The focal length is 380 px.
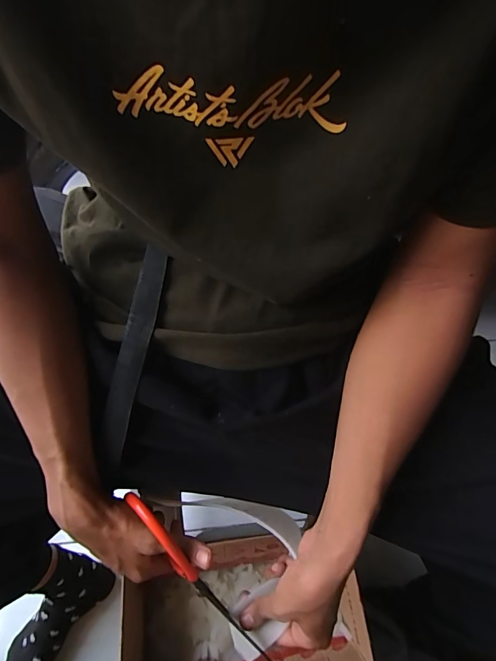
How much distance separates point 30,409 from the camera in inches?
11.48

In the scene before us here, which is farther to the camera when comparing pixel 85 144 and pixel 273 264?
pixel 273 264

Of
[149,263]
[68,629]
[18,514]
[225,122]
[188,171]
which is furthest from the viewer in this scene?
[68,629]

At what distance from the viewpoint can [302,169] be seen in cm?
22.1

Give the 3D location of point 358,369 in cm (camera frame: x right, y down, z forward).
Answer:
(8.9, 3.2, 30.9)

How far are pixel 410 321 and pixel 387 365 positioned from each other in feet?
0.120

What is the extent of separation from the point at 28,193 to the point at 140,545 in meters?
0.303

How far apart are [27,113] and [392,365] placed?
0.917ft

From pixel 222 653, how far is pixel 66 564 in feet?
0.898

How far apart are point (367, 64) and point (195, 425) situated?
266 millimetres

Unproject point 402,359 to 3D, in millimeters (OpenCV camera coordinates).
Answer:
(115, 22, 287)

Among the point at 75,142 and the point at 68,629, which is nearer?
the point at 75,142

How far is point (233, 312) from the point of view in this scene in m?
0.296

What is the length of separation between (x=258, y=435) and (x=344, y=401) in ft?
0.264

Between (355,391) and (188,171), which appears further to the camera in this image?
(355,391)

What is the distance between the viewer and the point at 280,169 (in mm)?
224

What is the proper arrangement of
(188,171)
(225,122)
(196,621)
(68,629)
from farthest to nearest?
(68,629)
(196,621)
(188,171)
(225,122)

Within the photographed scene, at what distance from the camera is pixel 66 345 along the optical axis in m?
0.309

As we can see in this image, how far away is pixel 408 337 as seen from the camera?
28.6cm

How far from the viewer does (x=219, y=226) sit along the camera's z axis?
24.4cm

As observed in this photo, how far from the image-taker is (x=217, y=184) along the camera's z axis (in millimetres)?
232

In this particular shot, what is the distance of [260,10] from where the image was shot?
0.155m

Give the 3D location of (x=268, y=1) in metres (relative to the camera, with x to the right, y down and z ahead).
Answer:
(0.007, -0.127, 0.153)
